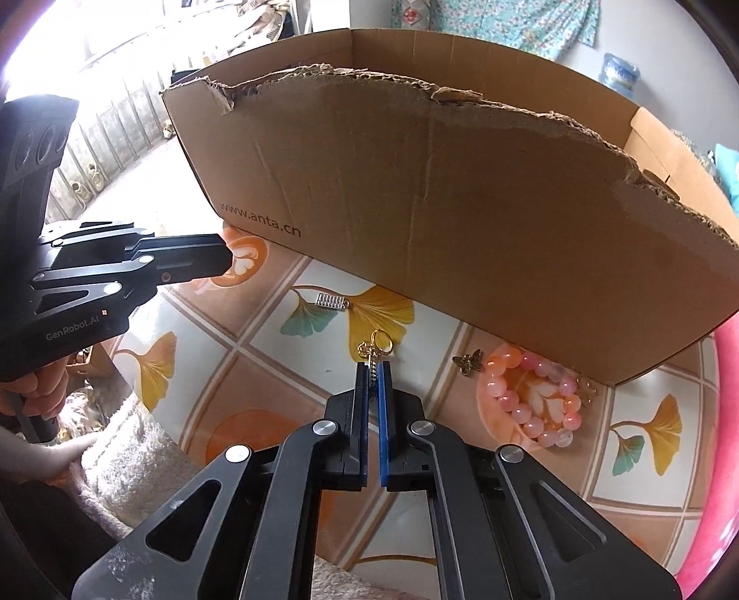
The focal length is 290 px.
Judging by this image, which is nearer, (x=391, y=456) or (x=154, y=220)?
(x=391, y=456)

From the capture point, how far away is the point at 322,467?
0.220 ft

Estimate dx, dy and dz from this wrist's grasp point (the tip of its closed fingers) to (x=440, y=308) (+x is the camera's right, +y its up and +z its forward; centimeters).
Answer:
(2.9, 3.4, 0.6)

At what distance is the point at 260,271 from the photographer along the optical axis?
0.493ft

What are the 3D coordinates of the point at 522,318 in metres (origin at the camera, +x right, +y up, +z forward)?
(0.061, -0.006, 0.109)

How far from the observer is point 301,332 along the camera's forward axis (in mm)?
133

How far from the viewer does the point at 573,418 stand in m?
0.104

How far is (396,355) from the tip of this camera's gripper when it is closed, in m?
0.015

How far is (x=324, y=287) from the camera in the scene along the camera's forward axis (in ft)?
0.477

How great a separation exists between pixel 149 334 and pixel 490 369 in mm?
190

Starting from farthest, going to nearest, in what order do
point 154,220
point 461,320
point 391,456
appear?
point 154,220, point 461,320, point 391,456

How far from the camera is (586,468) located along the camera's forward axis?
3.67 inches

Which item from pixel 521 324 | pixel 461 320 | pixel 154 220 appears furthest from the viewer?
pixel 154 220

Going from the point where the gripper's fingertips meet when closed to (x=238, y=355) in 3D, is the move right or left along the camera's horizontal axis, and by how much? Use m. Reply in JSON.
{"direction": "left", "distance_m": 0.069}

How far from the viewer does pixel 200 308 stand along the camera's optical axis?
0.139 metres

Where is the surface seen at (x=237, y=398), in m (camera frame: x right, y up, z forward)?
(-0.065, -0.044, 0.116)

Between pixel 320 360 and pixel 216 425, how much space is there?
6.1cm

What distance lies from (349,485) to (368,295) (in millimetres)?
94

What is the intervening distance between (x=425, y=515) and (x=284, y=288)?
0.422 ft

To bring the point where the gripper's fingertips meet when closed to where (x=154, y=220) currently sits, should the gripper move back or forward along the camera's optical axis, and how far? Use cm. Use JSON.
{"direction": "forward", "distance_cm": 4.7}

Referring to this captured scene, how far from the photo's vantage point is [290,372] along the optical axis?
0.123m

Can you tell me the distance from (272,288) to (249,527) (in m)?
0.118

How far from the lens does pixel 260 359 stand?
0.126 meters

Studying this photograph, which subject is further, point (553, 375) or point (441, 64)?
point (441, 64)

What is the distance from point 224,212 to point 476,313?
0.162 m

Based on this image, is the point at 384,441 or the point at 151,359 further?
the point at 151,359

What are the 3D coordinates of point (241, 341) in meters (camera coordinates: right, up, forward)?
(-0.068, -0.019, 0.130)
